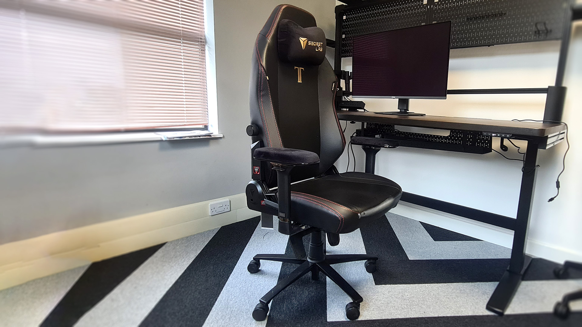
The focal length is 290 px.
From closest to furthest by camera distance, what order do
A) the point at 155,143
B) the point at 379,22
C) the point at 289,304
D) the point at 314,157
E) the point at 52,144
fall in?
1. the point at 52,144
2. the point at 155,143
3. the point at 314,157
4. the point at 289,304
5. the point at 379,22

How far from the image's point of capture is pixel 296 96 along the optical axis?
1436 mm

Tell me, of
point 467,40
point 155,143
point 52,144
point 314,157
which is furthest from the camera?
point 467,40

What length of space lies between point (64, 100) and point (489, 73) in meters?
1.80

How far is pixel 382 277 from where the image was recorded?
5.05 feet

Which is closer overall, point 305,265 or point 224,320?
point 224,320

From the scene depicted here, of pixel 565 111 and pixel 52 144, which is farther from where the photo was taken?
pixel 565 111

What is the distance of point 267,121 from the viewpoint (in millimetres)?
1237

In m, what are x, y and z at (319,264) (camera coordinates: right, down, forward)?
(0.14, 0.51, 1.46)

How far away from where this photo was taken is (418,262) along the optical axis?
166 centimetres

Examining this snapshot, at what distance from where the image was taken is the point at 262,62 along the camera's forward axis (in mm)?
1245

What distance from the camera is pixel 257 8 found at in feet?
6.57

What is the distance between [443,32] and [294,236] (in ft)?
4.65

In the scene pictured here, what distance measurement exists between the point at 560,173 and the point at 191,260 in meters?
0.78

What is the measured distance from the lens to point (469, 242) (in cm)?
177

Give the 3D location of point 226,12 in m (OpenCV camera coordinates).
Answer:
(-0.39, -0.91, 1.73)

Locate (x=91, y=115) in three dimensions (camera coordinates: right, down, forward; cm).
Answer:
(-26, -6, 38)

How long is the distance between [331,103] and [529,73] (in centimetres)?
85

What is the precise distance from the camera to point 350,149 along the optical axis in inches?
102

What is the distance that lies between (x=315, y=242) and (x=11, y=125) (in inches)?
50.9

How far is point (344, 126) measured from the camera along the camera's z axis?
8.13 ft

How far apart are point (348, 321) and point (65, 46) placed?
1.31 meters

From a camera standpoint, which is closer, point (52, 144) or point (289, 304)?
point (52, 144)
